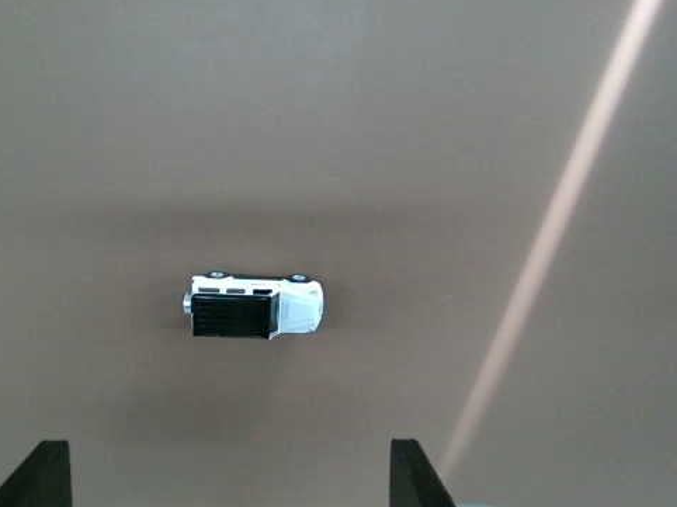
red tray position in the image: not in this picture
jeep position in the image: (254,306)
